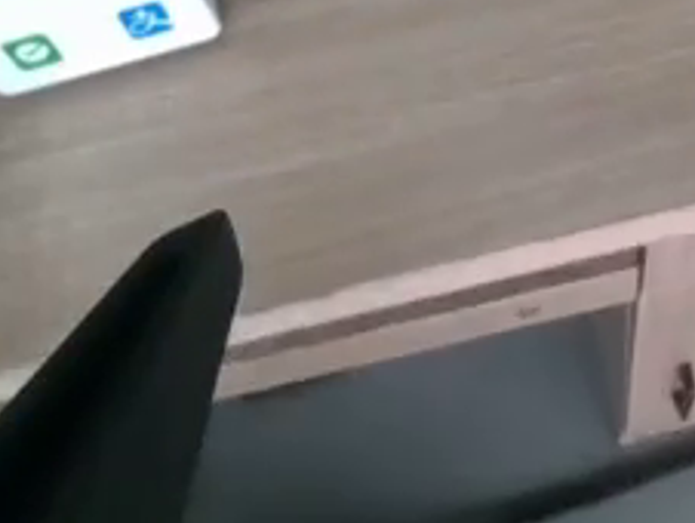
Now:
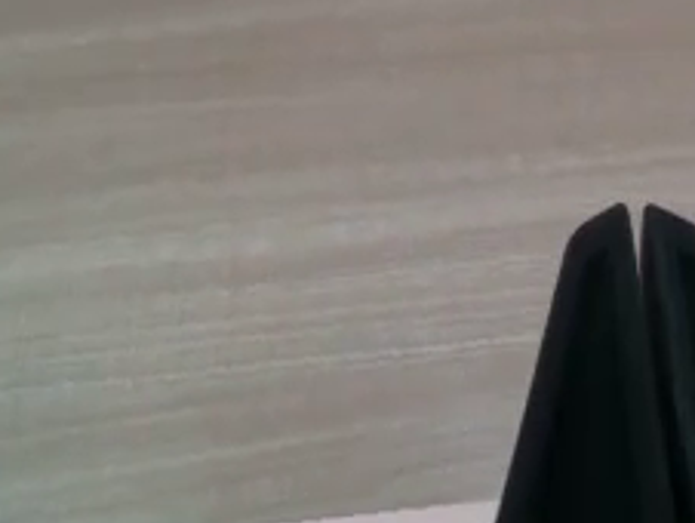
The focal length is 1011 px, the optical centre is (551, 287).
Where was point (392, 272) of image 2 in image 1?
out of view
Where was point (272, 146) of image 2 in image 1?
out of view
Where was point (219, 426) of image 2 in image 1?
out of view
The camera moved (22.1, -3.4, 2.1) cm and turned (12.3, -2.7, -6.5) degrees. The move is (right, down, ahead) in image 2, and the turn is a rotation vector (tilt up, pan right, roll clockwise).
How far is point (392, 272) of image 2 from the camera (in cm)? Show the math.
In image 1: out of view, so can't triangulate
Depth by eye ≈ 41.6 cm
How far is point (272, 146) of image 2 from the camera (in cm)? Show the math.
In image 1: out of view, so can't triangulate
Depth by eye ≈ 45.4 cm
